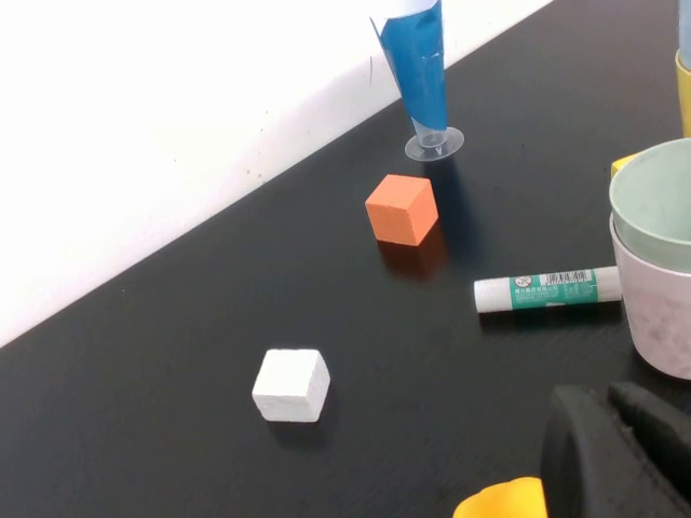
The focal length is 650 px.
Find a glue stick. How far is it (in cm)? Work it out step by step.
Pixel: (549, 288)
Endpoints: (545, 274), (548, 306)
Span in pixels = √((548 - 545)² + (306 - 274)²) = 32 px
Actual span ≈ 1.9 cm
Depth = focal length × actual span / span in pixels = 650 × 1.9 / 32 = 38.6 cm
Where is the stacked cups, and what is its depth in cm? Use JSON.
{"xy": [661, 253], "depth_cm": 28.4}
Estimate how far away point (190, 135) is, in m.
0.574
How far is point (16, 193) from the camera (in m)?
0.508
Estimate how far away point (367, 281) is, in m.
0.480
